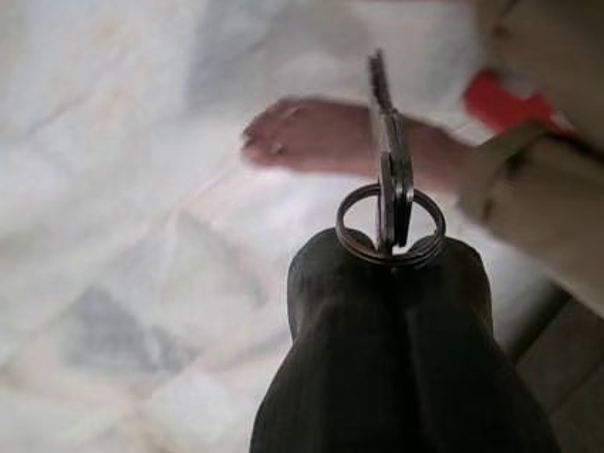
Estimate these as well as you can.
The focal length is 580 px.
(1) How far is the surface at (x=47, y=0) to the surface at (x=93, y=119)?
Solution: 0.132 m
(2) Where along the depth axis is the surface at (x=171, y=345), counting from the camera?
Solution: 0.963 m
(3) distance from camera to the surface at (x=182, y=392)?
Solution: 1.072 m
(4) Okay, the surface at (x=216, y=161) versus the surface at (x=263, y=298): which one's closer to the camera?
Solution: the surface at (x=216, y=161)
(5) Roughly how far is the surface at (x=171, y=345) from the surface at (x=263, y=298) in the actual scene?
Solution: 0.173 m
(6) depth check: the surface at (x=93, y=119) beyond the surface at (x=47, y=0)?
Solution: yep
